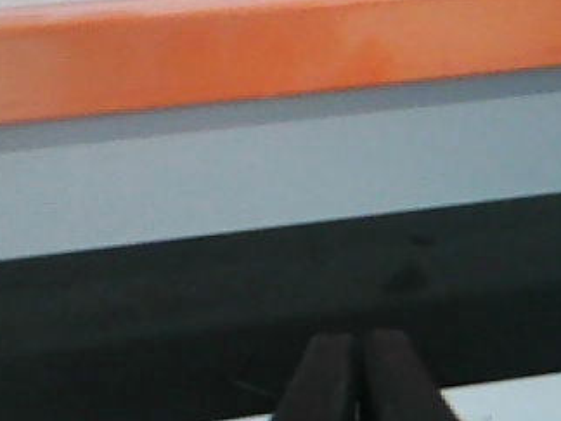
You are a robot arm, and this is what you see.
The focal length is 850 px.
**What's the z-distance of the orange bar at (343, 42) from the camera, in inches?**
Approximately 7.6 inches.

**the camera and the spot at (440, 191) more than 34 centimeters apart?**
No.

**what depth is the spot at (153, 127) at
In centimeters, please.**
Approximately 21.8 centimeters.

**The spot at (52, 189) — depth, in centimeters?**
Approximately 22.4 centimeters.

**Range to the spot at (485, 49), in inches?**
Approximately 7.7 inches.

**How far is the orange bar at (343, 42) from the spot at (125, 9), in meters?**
Approximately 0.050 meters.

